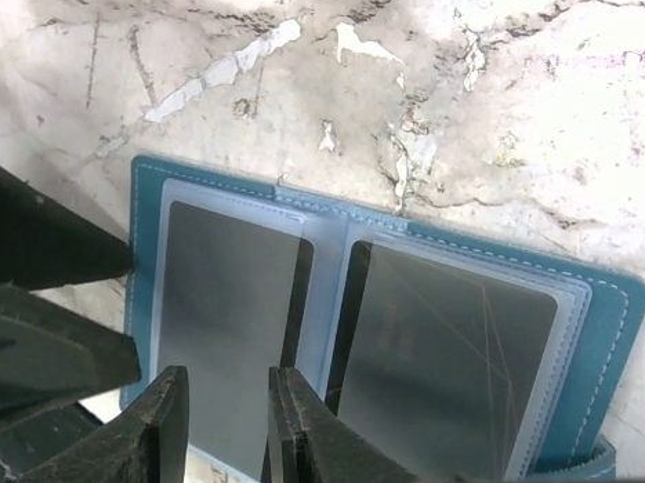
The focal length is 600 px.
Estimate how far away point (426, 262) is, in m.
0.153
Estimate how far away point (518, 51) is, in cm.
13.9
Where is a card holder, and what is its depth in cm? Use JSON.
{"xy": [457, 334], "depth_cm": 15.5}
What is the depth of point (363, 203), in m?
0.169
